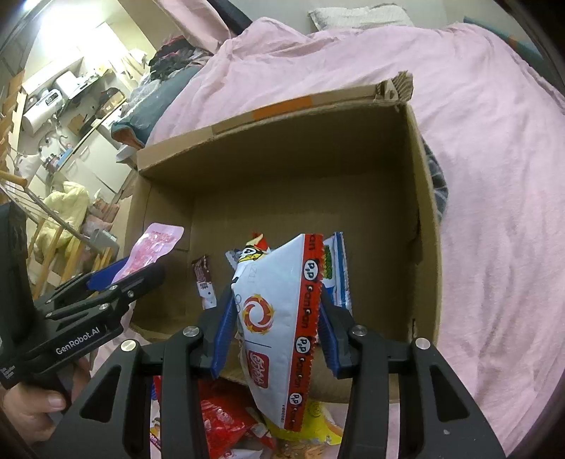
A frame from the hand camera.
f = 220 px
Taking depth into account, point x=322, y=63 and point x=159, y=65 are 66 cm apart.
In this image, point x=271, y=224 is behind point x=298, y=311 by roughly 16 cm.
Seen from the camera, of point x=159, y=65 and point x=407, y=359 the further one is point x=159, y=65.
Point x=166, y=249 is at a depth of 17 cm.
From the viewpoint of this photo, point x=322, y=63 is 54 cm away.
Point x=369, y=287 and point x=166, y=249 sit about 18 cm from each other.
From where the picture was taken, point x=369, y=287 is about 18 cm away.
